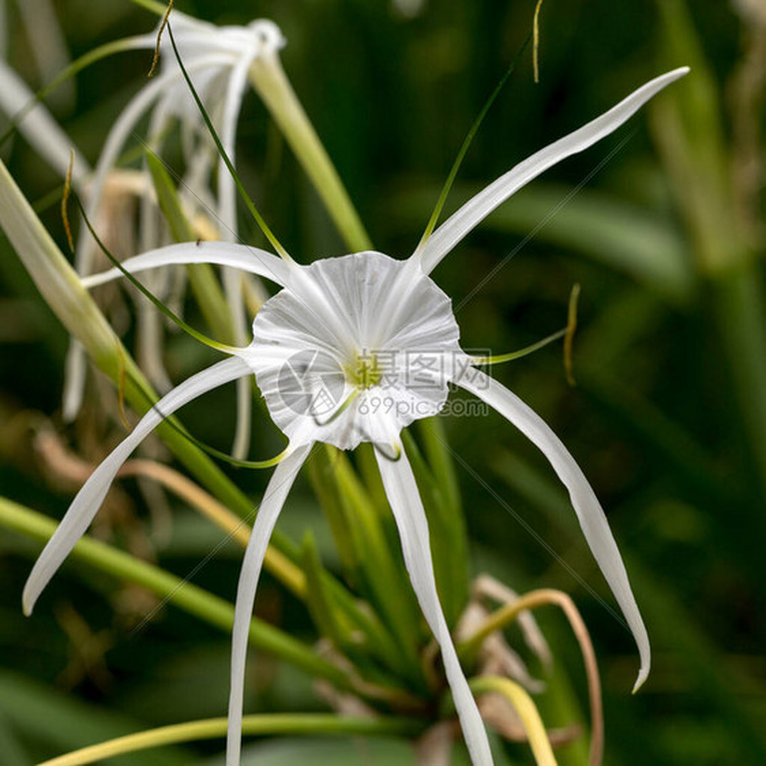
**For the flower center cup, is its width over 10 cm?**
No.

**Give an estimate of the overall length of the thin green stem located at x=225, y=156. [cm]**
7.9 cm.

